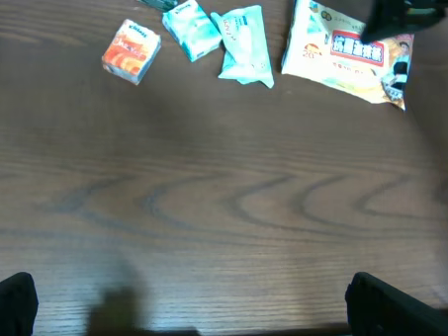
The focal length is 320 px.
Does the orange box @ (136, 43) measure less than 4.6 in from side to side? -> Yes
